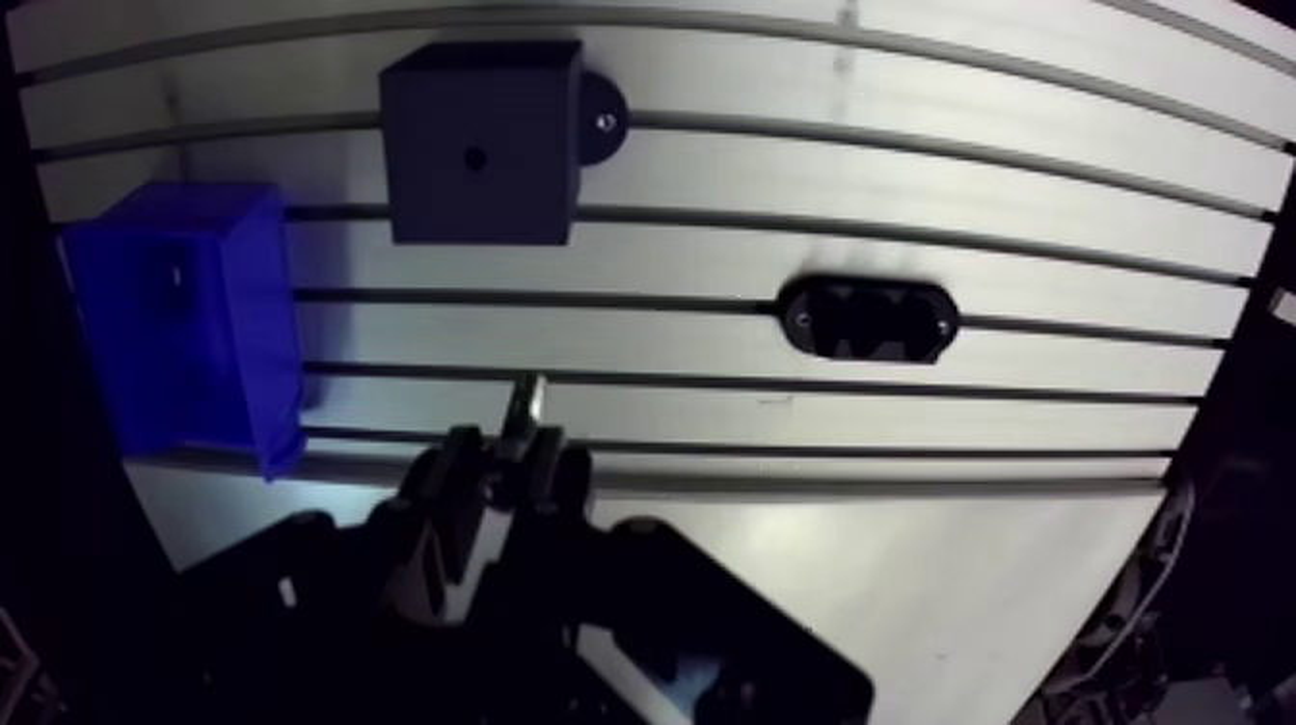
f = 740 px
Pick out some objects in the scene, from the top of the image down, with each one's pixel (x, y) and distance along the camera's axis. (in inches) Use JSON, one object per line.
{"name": "black box", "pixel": [481, 141], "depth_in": 10.7}
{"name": "blue plastic bin", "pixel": [184, 290], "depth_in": 14.8}

